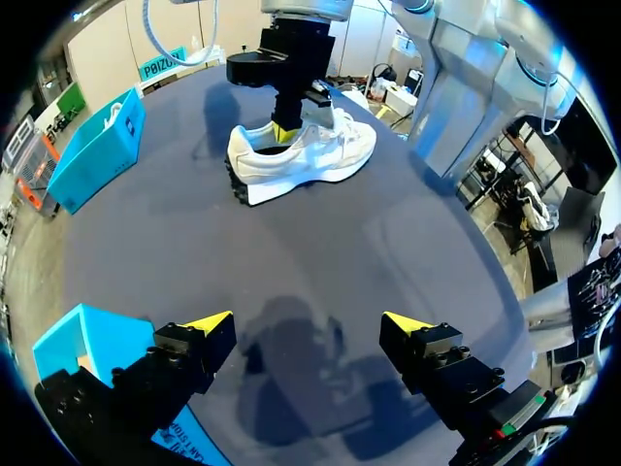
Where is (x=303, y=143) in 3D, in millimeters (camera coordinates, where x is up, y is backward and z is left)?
(133, -267, 8)

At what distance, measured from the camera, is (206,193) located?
33.2cm

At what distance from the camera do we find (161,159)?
1.213 feet

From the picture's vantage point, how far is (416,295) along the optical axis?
0.28 metres

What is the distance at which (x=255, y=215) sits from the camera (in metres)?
0.32

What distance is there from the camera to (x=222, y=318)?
0.09m

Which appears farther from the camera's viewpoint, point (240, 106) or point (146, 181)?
point (240, 106)

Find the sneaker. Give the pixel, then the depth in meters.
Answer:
(310,159), 0.295 meters

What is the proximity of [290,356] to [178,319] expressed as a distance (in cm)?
16.9

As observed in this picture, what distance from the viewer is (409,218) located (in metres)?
0.34

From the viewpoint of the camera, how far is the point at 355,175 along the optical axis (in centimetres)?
37.3

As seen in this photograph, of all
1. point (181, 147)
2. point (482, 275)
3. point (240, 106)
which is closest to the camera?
point (482, 275)

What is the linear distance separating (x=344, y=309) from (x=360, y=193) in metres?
0.20

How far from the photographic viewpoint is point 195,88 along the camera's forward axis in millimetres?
549

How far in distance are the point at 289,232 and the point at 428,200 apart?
0.29 m

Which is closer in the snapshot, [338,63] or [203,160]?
[203,160]

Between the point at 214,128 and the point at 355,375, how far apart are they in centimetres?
57.7

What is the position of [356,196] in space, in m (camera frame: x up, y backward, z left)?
(0.073, -0.350, -0.084)
